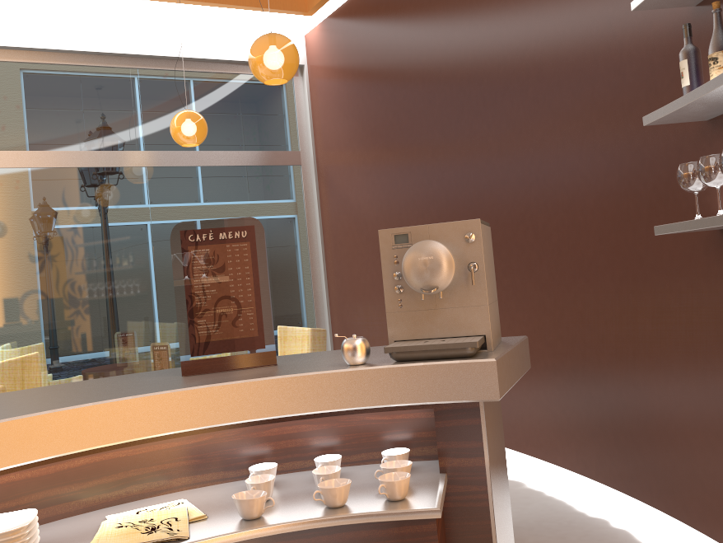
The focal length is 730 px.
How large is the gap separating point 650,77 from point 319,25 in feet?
14.5

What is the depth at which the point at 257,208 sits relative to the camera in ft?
23.2

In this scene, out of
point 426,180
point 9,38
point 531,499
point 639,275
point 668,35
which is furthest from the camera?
point 9,38

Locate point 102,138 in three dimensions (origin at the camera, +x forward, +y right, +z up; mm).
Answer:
(6388, -2288, 1178)

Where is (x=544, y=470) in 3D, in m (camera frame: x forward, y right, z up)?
(4.67, 1.16, -1.26)

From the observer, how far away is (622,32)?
11.1 ft

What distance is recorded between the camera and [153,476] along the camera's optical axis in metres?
1.83

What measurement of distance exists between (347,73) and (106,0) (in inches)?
84.9

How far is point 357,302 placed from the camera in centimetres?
677

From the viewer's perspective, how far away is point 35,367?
4.96m

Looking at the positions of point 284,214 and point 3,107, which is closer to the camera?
point 3,107

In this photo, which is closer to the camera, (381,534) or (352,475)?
(381,534)

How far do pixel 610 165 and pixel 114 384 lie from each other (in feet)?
8.72

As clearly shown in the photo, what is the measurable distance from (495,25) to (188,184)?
3.34m

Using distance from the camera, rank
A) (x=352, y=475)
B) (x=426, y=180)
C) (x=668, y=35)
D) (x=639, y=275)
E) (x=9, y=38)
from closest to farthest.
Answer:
(x=352, y=475), (x=668, y=35), (x=639, y=275), (x=426, y=180), (x=9, y=38)

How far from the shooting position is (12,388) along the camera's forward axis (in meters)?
4.83

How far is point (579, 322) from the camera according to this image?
4025 millimetres

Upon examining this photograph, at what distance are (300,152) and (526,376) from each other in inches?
144

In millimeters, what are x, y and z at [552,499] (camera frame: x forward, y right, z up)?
(4079, 1057, -1260)

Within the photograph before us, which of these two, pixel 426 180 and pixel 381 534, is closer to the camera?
pixel 381 534

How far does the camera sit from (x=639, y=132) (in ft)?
10.9

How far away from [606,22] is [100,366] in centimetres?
485

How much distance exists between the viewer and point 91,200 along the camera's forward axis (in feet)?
20.7
